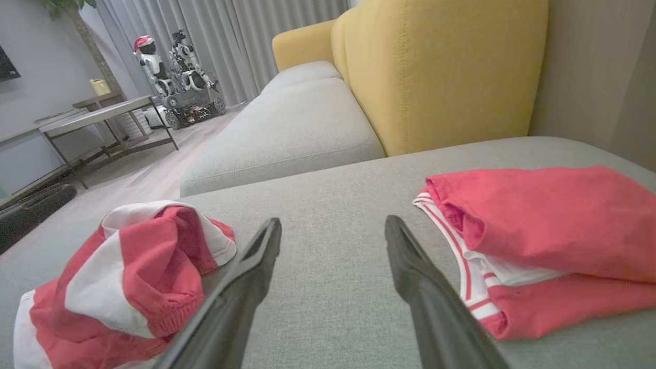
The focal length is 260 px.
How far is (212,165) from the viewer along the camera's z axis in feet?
2.27

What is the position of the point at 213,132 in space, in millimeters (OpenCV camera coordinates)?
(-1109, -497, 2542)

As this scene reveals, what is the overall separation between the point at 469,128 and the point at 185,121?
10.837ft

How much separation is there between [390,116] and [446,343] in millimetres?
602

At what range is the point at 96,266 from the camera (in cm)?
18.2

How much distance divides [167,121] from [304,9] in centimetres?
214.3

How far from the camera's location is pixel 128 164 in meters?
2.23

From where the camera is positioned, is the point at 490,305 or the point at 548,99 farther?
the point at 548,99

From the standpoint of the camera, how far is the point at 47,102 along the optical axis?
2.33 m

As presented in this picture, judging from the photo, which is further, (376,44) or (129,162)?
(129,162)

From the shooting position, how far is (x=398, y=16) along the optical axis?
1.647ft

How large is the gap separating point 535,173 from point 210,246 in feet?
1.16

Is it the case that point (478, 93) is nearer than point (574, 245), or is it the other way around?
point (574, 245)

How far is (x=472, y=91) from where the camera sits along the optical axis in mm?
526

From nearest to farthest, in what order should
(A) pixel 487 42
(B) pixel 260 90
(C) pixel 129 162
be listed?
(A) pixel 487 42 → (C) pixel 129 162 → (B) pixel 260 90

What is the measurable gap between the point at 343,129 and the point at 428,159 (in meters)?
0.33

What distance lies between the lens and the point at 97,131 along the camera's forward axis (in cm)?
243.6

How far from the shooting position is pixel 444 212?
25.3 centimetres

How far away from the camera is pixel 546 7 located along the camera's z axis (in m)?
0.47

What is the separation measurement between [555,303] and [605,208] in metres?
0.10

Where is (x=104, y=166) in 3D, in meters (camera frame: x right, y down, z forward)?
(-2.061, -0.168, 2.347)

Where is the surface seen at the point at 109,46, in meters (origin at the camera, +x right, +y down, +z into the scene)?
(-2.635, -1.671, 3.137)

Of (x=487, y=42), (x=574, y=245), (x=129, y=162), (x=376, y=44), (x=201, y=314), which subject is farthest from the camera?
(x=129, y=162)
